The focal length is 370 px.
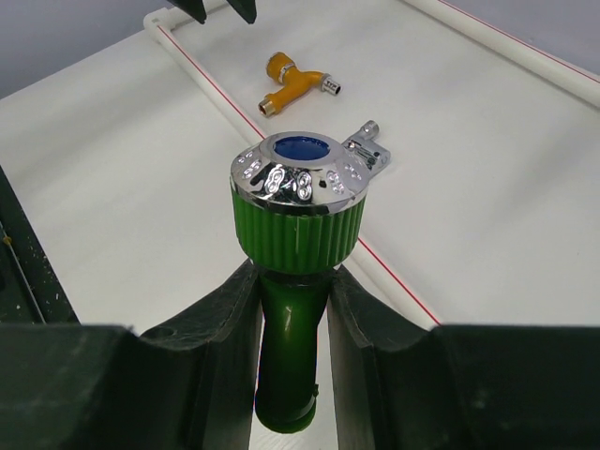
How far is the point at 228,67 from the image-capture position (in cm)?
56.3

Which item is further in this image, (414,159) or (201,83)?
(201,83)

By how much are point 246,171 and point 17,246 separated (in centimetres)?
45.8

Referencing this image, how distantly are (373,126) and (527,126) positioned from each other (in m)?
0.196

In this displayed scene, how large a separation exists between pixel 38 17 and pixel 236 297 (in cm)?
73.5

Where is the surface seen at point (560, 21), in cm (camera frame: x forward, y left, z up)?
(50.8, -36.1, 28.4)

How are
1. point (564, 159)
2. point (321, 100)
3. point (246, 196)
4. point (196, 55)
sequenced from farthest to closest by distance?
point (196, 55), point (321, 100), point (564, 159), point (246, 196)

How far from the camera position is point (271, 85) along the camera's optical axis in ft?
1.747

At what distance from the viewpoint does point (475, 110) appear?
18.81 inches

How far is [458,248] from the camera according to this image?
0.377 m

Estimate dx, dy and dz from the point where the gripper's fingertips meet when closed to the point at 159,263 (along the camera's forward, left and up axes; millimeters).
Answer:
(246, 150, -25)

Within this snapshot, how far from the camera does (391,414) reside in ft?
0.167

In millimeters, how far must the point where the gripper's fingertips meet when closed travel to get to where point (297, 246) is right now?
58

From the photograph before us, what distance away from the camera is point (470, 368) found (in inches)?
1.23

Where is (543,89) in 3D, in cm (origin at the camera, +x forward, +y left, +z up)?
(48.8, -32.5, 18.1)

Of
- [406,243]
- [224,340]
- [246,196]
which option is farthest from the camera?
[406,243]

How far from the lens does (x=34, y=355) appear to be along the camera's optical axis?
3.2 cm

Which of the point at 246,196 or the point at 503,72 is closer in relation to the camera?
the point at 246,196

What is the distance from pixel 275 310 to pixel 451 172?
0.377 m

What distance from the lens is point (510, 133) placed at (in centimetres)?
45.2

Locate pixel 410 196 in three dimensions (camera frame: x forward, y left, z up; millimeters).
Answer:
(415, -123, 32)

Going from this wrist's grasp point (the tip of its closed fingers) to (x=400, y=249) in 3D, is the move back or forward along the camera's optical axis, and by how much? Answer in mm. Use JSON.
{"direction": "forward", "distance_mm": 232}

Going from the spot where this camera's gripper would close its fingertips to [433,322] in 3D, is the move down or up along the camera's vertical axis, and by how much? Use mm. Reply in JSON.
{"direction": "down", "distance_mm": 72}

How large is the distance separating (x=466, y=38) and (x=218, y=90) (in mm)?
384

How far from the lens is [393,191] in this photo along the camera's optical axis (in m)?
0.420

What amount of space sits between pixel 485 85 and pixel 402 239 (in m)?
0.276
